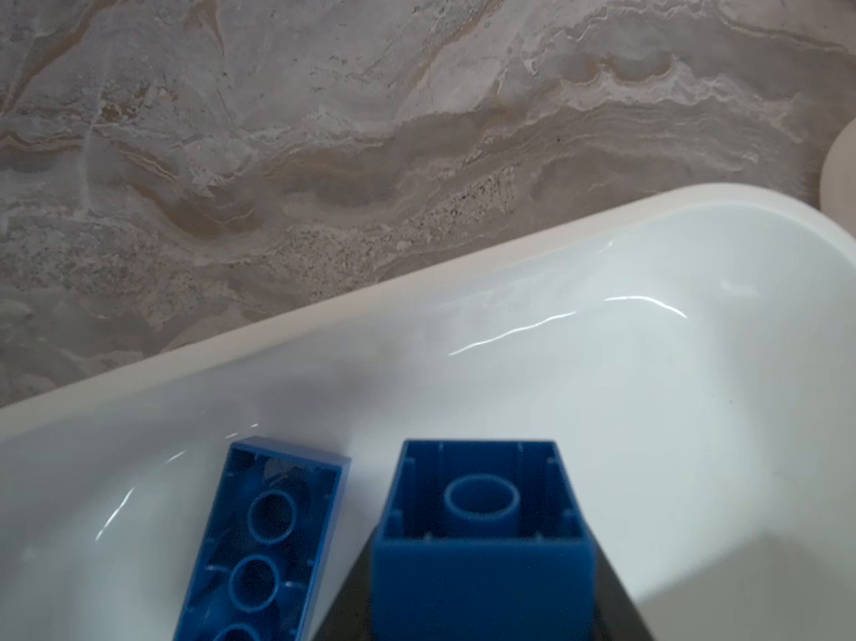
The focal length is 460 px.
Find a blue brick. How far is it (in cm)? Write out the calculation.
Location: (484, 550)
Edge pixels: (372, 561), (595, 561)
Apparent span = 595 − 372 = 223 px
True span ≈ 3.2 cm
Depth = focal length × true span / apparent span = 460 × 3.2 / 223 = 6.6 cm
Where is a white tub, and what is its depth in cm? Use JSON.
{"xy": [691, 334], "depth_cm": 16.9}
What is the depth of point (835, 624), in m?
0.146
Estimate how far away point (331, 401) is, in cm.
14.8
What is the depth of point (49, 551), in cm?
11.7
